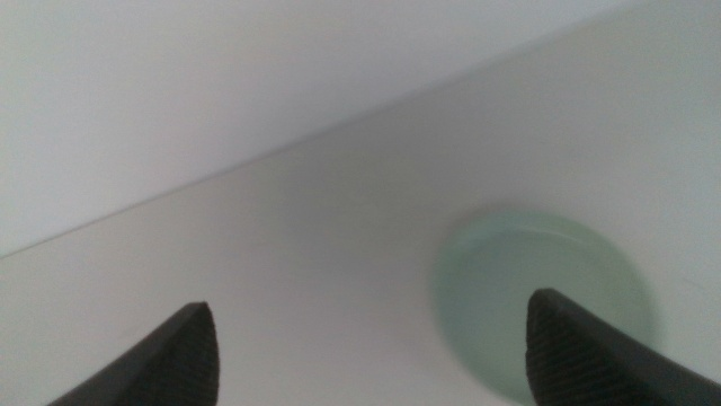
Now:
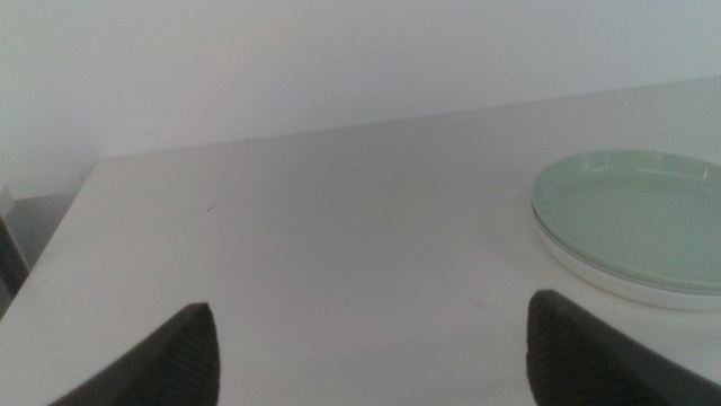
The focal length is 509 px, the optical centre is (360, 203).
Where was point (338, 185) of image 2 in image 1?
[234, 280]
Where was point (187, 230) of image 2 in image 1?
hidden
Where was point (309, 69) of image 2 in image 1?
[167, 135]
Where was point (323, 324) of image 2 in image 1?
out of view
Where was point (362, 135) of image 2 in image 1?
[245, 184]
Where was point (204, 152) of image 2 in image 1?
[75, 242]
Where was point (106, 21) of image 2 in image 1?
out of view
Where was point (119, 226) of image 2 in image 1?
[18, 391]
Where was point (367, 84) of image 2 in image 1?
[238, 130]
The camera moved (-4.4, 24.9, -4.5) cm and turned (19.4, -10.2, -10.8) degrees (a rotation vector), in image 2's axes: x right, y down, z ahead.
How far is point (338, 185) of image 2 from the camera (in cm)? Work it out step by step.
In image 1: (234, 280)
Lens distortion: small
Without the rotation = (234, 280) rotated by (-19.4, 10.2, 10.8) degrees = (289, 447)
Disparity in y = 447 − 185 = 262 px
Pixels from centre = 447 − 203 = 244 px
Depth = (focal length × move down − pixels from centre × move ahead) ÷ disparity = (509 × 24.9 − 244 × (-4.5)) ÷ 262 = (12674.1 − (-1098)) ÷ 262 = 13772.1 ÷ 262 = 52.6 cm
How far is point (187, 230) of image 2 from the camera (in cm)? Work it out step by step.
In image 1: hidden, so can't triangulate
Depth ≈ 46.9 cm
